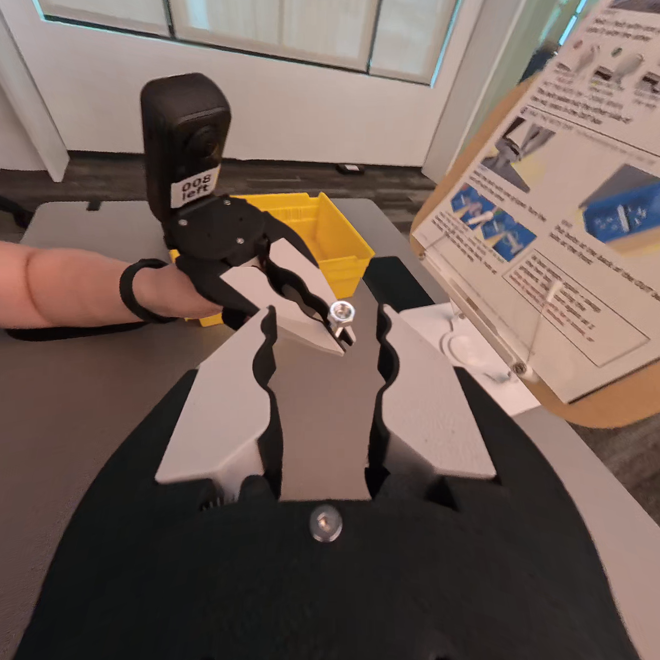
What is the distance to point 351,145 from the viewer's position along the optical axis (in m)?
2.849

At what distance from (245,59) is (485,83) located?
6.759 ft

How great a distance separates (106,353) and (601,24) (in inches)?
25.79

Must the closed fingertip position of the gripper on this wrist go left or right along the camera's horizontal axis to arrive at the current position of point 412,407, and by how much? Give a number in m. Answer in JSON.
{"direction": "right", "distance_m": 0.025}

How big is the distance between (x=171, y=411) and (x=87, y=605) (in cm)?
3.9

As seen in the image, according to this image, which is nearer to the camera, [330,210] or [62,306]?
[62,306]

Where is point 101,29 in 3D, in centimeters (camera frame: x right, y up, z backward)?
(-147.6, 194.5, -179.2)

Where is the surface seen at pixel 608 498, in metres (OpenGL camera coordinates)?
(0.354, -0.215, -0.352)

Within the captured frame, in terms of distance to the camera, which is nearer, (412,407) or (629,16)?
(412,407)

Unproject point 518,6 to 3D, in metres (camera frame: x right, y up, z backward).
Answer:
(1.456, 2.496, -2.138)

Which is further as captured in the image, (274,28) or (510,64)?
(510,64)

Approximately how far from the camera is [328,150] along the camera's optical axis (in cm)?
279.8

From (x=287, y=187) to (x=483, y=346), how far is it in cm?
243.1

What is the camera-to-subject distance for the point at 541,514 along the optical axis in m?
0.055

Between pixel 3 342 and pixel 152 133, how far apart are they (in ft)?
1.337

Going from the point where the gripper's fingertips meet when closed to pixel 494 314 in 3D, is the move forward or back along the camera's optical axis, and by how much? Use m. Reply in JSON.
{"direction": "forward", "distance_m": 0.162}

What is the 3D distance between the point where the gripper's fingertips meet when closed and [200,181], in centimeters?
13.4

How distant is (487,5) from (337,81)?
1.389 m

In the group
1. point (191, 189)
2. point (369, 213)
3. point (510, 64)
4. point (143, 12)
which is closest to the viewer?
point (191, 189)

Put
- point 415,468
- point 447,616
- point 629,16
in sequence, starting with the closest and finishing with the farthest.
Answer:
point 447,616
point 415,468
point 629,16

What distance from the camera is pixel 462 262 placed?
0.354m

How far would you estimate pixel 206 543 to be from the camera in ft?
0.156

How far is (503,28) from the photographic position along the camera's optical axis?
2.257m

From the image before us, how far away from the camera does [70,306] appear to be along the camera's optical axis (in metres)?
0.308

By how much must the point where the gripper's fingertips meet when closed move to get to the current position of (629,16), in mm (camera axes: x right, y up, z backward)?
(273, 271, -98)

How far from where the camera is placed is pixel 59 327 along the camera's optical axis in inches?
14.39

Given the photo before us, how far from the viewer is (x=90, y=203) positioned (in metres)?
0.581
